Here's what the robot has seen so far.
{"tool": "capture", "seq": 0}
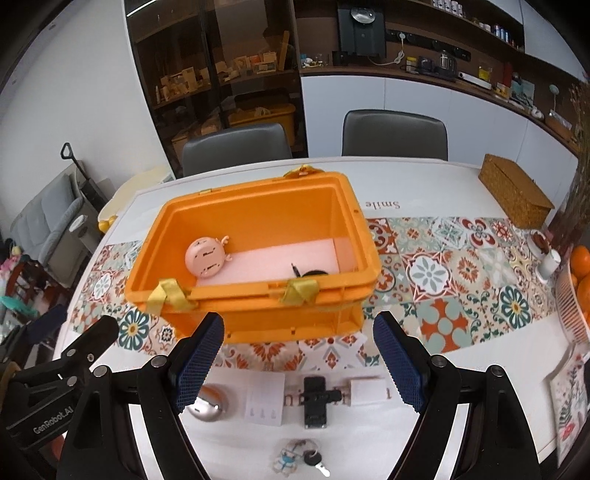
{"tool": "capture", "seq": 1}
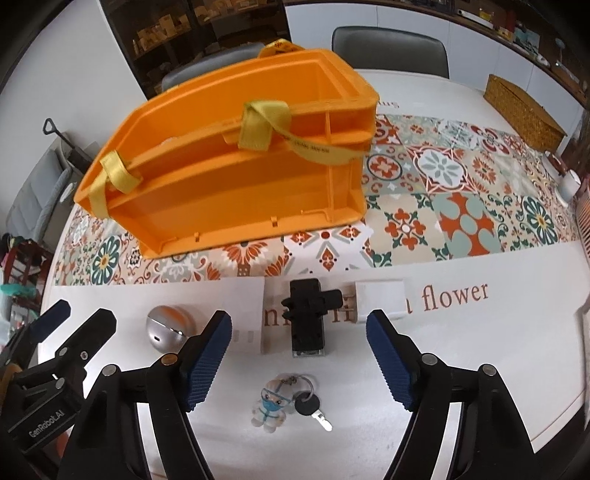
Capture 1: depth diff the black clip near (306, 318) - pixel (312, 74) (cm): -3.7
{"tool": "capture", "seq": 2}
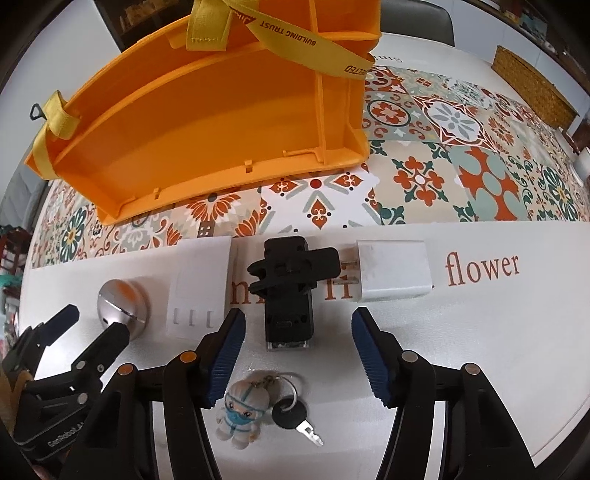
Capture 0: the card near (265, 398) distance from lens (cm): 24.5
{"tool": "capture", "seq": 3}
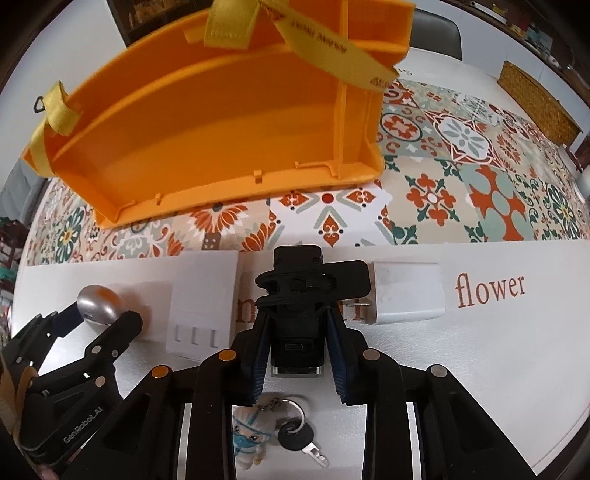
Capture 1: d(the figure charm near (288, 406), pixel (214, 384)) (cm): 7.7
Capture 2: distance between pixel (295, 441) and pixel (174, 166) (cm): 22.6
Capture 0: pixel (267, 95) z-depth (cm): 122.1
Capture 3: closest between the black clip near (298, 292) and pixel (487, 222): black clip near (298, 292)
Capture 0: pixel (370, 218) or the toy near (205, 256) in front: toy near (205, 256)
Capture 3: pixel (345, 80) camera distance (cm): 8.3
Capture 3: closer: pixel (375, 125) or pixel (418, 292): pixel (418, 292)
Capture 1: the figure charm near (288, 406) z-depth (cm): 17.3
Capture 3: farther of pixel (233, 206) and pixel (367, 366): pixel (233, 206)
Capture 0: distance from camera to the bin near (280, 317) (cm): 27.8
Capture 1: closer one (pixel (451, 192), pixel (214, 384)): pixel (214, 384)
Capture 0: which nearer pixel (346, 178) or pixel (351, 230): pixel (351, 230)
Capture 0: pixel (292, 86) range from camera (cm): 128.1
